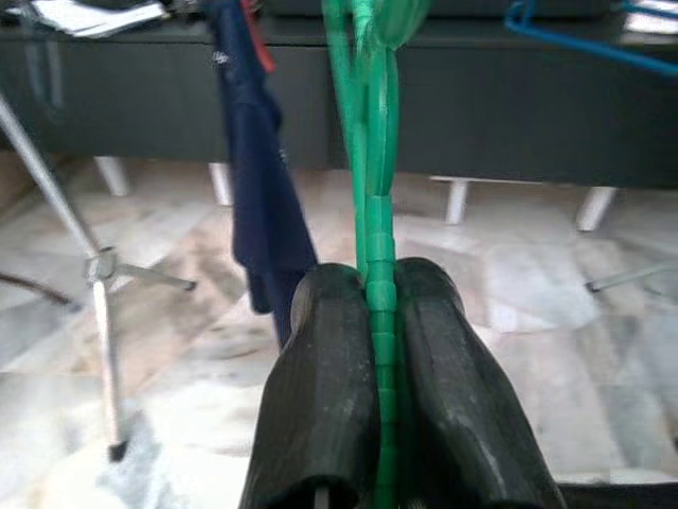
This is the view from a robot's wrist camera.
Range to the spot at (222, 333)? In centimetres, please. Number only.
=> 102.6
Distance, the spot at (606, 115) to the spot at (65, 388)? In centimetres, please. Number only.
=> 132.2
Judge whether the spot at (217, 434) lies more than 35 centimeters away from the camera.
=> yep
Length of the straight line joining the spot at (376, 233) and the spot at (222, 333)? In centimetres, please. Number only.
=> 100.5
